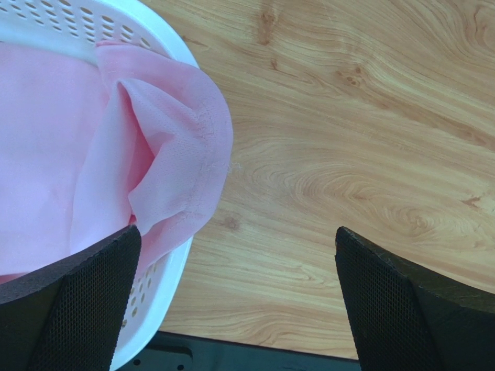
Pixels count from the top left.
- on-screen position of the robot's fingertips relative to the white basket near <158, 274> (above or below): Above.
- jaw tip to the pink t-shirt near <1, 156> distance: 18.3 centimeters.
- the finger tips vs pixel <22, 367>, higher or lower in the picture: Higher.
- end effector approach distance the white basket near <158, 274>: 1.7 centimeters.
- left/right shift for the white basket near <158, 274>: 5.0 centimeters left.
